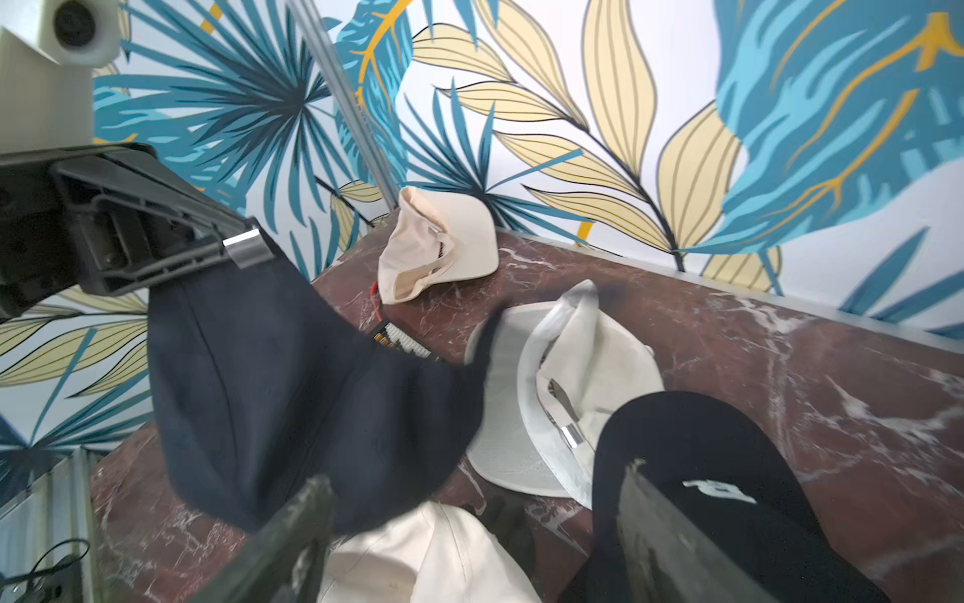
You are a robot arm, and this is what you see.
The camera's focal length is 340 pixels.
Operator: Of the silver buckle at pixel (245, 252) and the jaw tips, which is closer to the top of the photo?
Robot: the silver buckle at pixel (245, 252)
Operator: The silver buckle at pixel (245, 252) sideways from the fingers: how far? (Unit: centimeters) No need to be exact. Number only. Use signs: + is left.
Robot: 13
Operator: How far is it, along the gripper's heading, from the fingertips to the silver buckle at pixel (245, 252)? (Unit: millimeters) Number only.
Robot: 114
